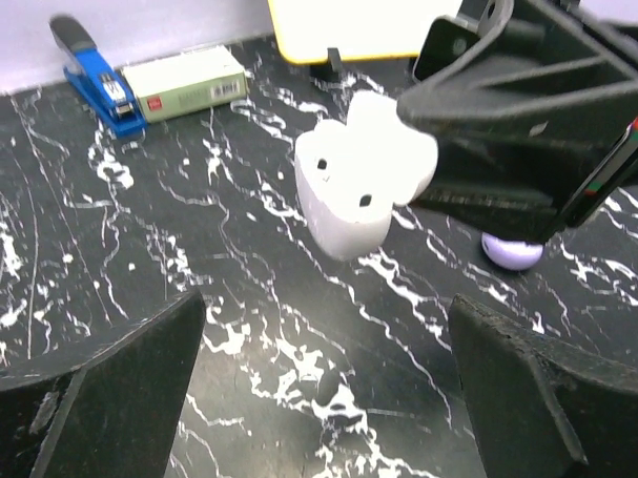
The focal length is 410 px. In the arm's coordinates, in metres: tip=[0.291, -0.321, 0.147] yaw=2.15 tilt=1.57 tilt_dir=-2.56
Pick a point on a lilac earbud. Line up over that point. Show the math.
Lilac earbud: at (515, 255)
Spot straight below the gripper: (323, 305)
Error right in the image ≈ 0.166 m
Error up in the image ≈ 0.133 m
Image right, in the arm's axes = (cos(yaw), sin(yaw)) = (cos(2.15), sin(2.15)) = (-0.547, 0.837)
Image up, in the arm's axes = (-sin(yaw), cos(yaw)) = (-0.837, -0.547)
Move = error right · image right + error up · image up = 0.166 · (-0.547, 0.837) + 0.133 · (-0.837, -0.547) = (-0.202, 0.066) m
Goal = tip + move = (0.291, -0.321) + (-0.202, 0.066) = (0.089, -0.255) m
Length of the move = √((-0.202)² + 0.066²) = 0.213 m
Lined up before moving (within 0.02 m)? 0.213 ≥ 0.02, so no
